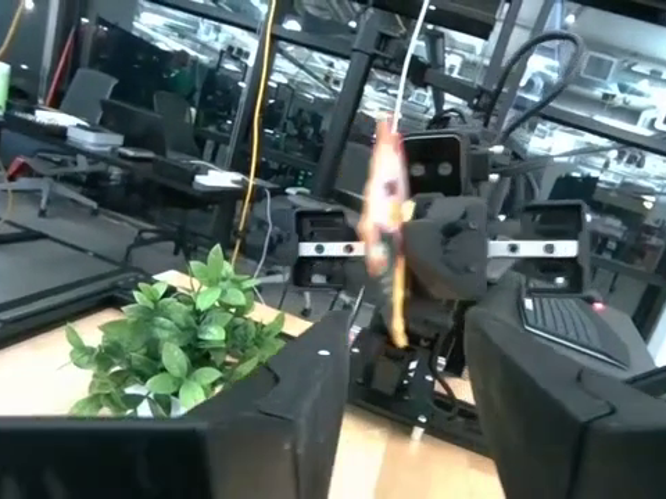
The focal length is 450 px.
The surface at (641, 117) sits three hundred seven centimetres from the camera.
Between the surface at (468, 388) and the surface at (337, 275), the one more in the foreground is the surface at (337, 275).
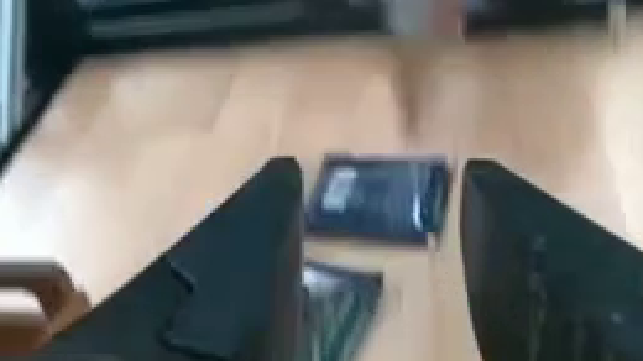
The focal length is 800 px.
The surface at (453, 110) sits forty-nine centimetres from the camera.
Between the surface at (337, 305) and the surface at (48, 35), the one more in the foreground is the surface at (337, 305).
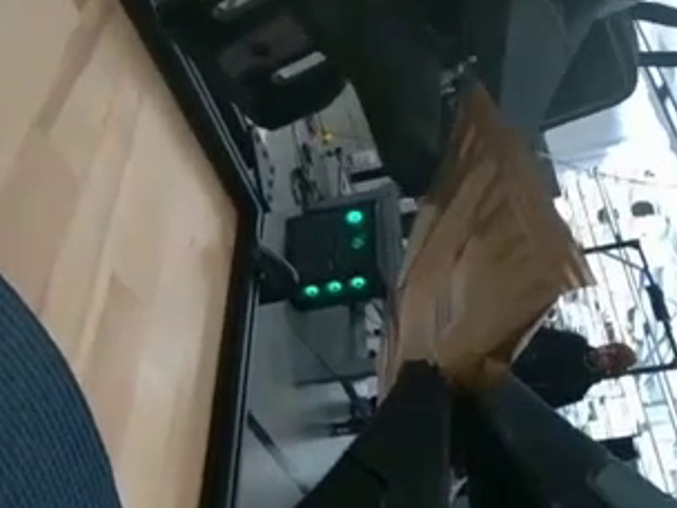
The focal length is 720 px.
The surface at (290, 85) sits twenty-four centimetres from the camera.
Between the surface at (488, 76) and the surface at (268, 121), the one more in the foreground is the surface at (488, 76).
